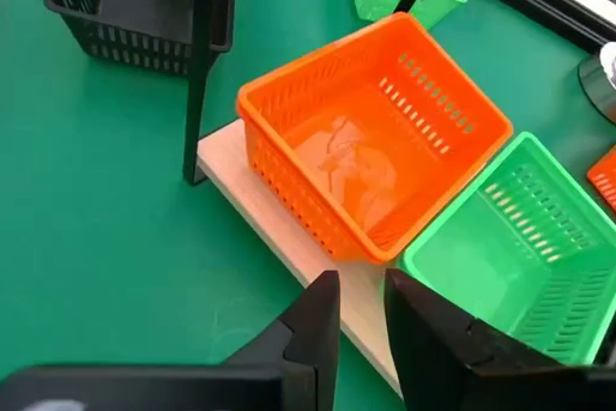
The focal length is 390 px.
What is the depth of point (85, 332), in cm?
22.3
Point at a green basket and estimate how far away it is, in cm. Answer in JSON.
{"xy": [525, 255], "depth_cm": 28.3}
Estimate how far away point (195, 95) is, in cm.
19.4
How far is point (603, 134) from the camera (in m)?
0.487
